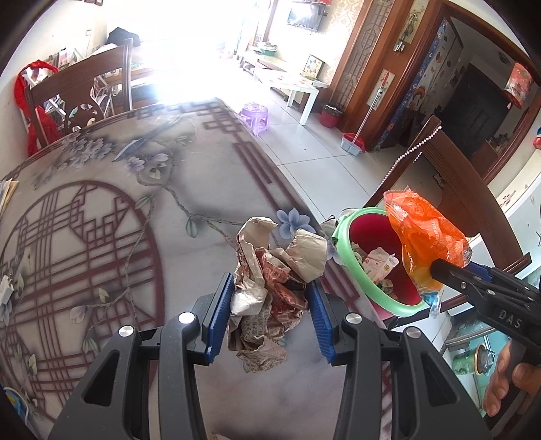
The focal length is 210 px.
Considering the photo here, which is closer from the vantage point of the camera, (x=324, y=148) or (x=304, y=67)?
(x=324, y=148)

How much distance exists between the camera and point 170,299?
0.215 m

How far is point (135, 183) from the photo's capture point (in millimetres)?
289

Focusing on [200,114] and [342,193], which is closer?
[200,114]

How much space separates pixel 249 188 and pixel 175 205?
0.398ft

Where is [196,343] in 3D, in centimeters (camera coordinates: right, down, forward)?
(-2.7, 4.3, 6.5)

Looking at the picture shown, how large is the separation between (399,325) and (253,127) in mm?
1728

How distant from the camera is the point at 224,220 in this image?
289 millimetres

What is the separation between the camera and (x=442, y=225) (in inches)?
5.57

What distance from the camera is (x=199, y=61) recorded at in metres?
2.959

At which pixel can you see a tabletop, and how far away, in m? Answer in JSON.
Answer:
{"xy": [112, 216], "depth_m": 0.248}

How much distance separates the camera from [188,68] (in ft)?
8.537

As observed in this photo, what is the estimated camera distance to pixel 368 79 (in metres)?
1.550

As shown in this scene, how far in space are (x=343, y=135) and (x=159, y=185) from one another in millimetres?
2312

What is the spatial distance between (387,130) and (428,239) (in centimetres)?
238.9

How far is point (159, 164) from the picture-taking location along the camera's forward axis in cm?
32.2

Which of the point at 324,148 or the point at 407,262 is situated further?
the point at 324,148

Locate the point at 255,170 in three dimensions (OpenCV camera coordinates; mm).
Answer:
(-27, -103, 360)
